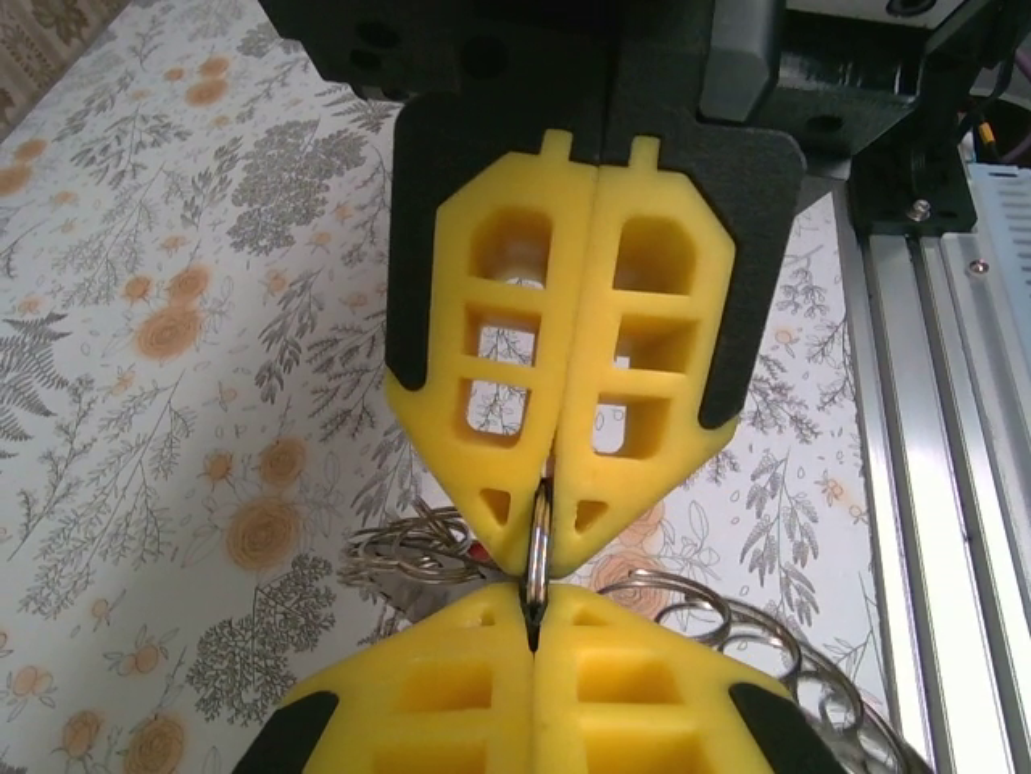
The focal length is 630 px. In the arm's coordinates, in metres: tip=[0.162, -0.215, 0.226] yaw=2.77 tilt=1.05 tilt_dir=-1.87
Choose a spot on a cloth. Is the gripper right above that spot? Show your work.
Cloth: at (774, 647)
Spot straight below the gripper: (591, 740)
Offset right in the picture ≈ 0.085 m
Offset up in the picture ≈ 0.035 m
Picture right, in the arm's axes = (cos(yaw), sin(yaw)) = (cos(2.77), sin(2.77)) = (-0.932, 0.363)
Picture up, in the arm's axes = (-sin(yaw), cos(yaw)) = (-0.363, -0.932)
Move = offset right · picture right + offset up · picture up = 0.085 · (-0.932, 0.363) + 0.035 · (-0.363, -0.932) = (-0.092, -0.002) m
New position = tip + move = (0.162, -0.215) + (-0.092, -0.002) = (0.070, -0.217) m
Distance to move = √((-0.092)² + (-0.002)²) = 0.092 m
Lined up (within 0.02 m)? 0.092 ≥ 0.02, so no
